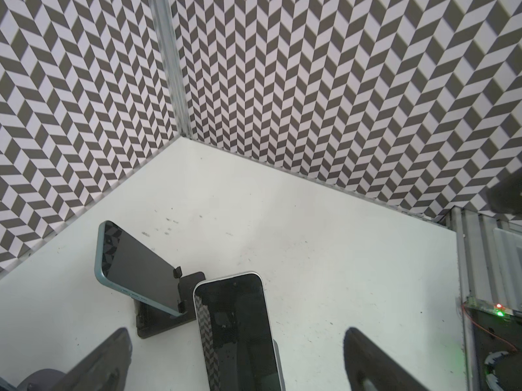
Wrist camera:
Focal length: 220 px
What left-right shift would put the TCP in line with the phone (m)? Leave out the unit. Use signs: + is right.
0.007
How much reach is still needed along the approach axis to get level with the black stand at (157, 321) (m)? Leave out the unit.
0.167
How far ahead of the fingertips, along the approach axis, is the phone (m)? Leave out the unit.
0.083
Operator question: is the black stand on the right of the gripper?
no
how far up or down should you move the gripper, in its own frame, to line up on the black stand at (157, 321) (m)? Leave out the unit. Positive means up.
-0.198
